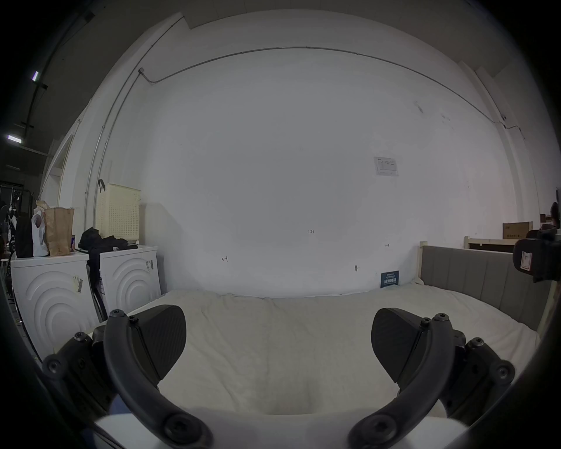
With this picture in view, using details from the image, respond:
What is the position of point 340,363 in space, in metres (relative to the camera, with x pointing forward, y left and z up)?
(0.416, -0.205, -0.471)

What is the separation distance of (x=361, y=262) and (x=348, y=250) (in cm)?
14.6

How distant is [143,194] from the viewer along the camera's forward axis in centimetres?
128.4

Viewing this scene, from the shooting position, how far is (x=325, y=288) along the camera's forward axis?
1138mm

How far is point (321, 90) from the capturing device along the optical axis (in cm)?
120.3

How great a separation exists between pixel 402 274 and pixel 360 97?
1.662 metres

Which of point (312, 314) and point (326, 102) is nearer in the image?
point (312, 314)

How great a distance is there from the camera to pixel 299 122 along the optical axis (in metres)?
1.203

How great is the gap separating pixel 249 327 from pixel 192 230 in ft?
2.972

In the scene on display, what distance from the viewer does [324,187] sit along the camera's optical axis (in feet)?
3.851

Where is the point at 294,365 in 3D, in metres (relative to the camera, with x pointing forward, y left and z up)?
(0.432, -0.046, -0.473)

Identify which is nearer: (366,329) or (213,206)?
(366,329)

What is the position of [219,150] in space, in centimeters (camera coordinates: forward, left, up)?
(123.6, 50.7, 62.7)

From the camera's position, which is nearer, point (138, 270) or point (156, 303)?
point (156, 303)

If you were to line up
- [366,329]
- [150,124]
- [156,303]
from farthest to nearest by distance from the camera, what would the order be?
[150,124] > [156,303] > [366,329]

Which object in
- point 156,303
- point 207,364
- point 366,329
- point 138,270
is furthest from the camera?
point 138,270

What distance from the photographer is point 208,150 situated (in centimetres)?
124.4

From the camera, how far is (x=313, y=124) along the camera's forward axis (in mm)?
1196

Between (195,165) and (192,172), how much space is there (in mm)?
70

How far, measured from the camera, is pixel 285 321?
0.743 meters

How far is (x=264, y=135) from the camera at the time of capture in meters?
1.216

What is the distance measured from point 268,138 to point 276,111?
0.976ft

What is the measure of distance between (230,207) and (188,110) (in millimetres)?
1206
